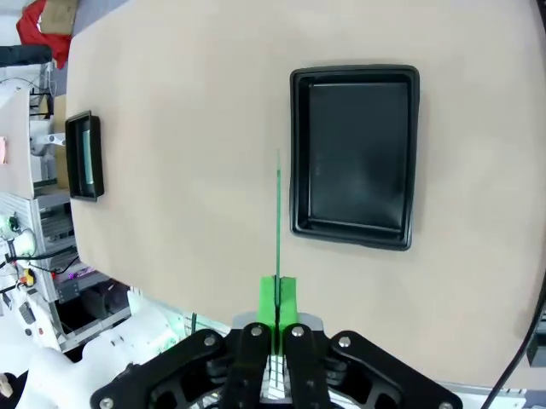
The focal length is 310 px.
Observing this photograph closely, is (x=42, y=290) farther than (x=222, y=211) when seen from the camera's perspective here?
Yes

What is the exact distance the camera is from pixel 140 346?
2.234 ft

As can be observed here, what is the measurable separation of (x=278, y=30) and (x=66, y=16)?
9.187 feet

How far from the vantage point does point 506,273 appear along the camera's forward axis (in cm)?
27.2

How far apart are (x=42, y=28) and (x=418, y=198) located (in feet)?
9.710

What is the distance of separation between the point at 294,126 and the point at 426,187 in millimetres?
161

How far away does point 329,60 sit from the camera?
0.322m

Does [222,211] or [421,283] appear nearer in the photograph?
[421,283]

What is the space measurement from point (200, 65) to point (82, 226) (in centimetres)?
51.8

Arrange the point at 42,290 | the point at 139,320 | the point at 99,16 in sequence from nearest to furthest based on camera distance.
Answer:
1. the point at 139,320
2. the point at 42,290
3. the point at 99,16

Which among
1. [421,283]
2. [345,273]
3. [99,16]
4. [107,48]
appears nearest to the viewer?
[421,283]

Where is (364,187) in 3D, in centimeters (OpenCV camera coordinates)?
(10.4, -2.9, 33.4)

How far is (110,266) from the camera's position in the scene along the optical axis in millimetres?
627

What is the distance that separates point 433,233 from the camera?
0.308 metres

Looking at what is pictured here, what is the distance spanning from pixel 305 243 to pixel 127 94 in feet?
1.374

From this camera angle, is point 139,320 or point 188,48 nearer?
point 188,48

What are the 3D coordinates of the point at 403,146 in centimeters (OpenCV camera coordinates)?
(14.1, -7.2, 30.4)

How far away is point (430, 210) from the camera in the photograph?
1.002 feet

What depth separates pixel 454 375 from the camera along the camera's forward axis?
1.043ft

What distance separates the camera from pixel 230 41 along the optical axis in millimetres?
374

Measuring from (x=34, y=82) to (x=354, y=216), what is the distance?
348.8 cm

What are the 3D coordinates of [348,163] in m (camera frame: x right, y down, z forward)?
(0.086, -0.057, 0.337)

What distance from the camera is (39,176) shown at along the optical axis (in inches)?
94.48
